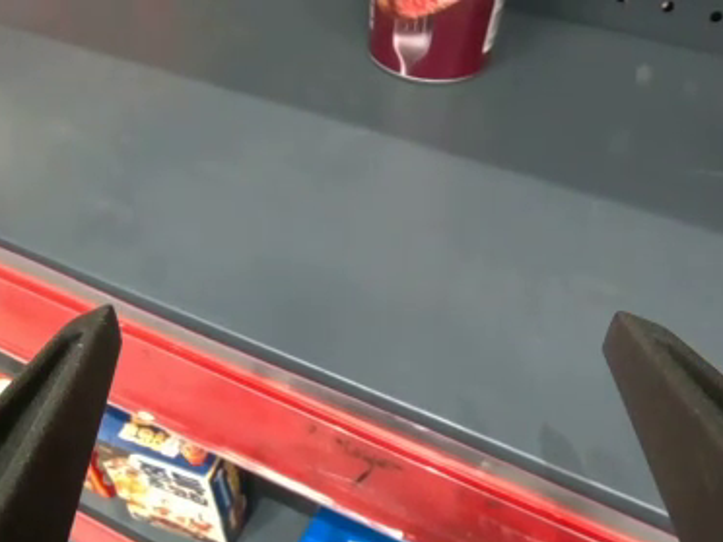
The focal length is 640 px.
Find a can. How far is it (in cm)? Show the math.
Pixel: (430, 35)
Opposite edges: (370, 40), (494, 40)
Span in pixels = 494 - 370 = 124 px
Real span ≈ 7.2 cm
Distance from the camera = focal length * real span / span in pixels = 640 * 7.2 / 124 = 37.2 cm
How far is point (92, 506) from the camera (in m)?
0.610
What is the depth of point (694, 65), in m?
0.387
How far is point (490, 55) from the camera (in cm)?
38.5
